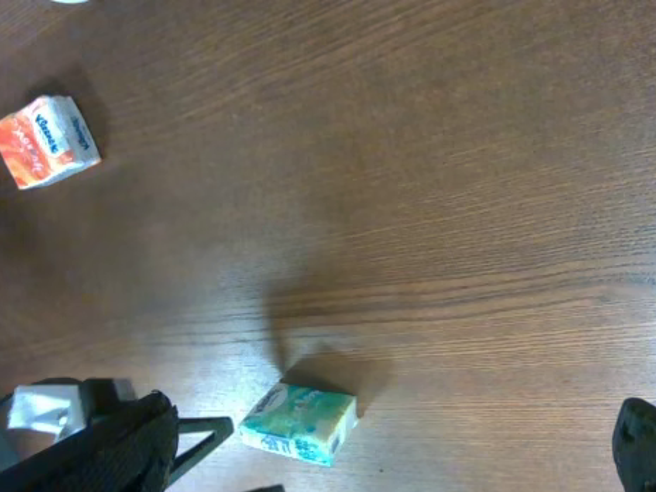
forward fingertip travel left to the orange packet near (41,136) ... 27.6 centimeters
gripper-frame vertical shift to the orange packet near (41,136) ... up by 0.9 centimeters
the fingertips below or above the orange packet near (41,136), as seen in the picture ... below
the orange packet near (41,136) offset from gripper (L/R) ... left by 27.0 centimeters
